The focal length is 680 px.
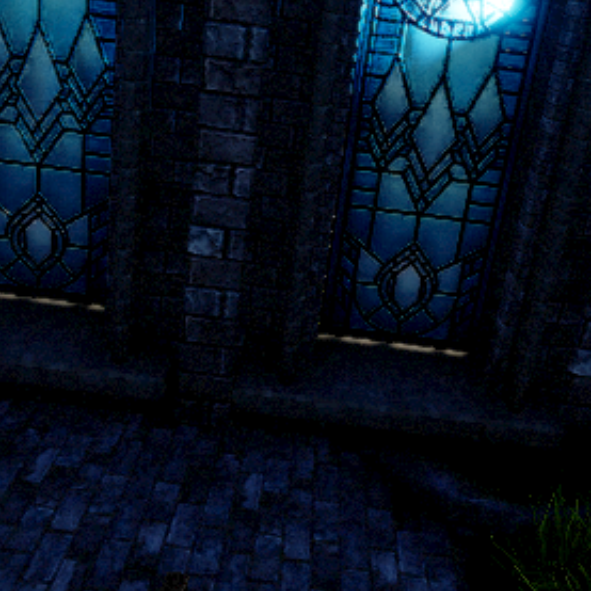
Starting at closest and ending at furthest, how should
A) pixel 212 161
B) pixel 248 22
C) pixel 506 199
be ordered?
1. pixel 248 22
2. pixel 212 161
3. pixel 506 199

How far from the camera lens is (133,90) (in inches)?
172

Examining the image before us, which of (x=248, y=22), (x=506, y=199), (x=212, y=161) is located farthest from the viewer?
(x=506, y=199)

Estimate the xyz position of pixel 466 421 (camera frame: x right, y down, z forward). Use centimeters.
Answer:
(126, 88, 519)

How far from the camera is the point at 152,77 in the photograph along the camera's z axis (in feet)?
15.0

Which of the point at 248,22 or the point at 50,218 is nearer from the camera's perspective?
the point at 248,22

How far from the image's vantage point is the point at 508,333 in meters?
5.21

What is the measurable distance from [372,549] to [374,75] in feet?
10.7

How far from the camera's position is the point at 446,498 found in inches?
198

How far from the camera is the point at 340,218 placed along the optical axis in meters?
5.36

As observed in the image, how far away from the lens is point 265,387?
522 centimetres

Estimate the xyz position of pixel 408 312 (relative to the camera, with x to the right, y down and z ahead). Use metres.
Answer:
(0.94, 0.10, 5.69)

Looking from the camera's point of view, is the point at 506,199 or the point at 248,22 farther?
the point at 506,199

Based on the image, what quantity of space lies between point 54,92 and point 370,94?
7.85ft

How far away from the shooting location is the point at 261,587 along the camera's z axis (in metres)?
4.45

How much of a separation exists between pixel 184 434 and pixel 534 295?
9.46 feet

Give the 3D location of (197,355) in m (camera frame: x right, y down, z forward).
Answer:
(-0.75, 0.41, 5.45)

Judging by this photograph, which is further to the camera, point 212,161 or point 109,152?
point 109,152

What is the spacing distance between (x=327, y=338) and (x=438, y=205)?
56.6 inches

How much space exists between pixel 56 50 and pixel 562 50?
11.9 feet

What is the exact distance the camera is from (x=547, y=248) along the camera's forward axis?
15.4ft

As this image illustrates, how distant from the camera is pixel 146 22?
4.25 metres

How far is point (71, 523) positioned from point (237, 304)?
5.84 feet
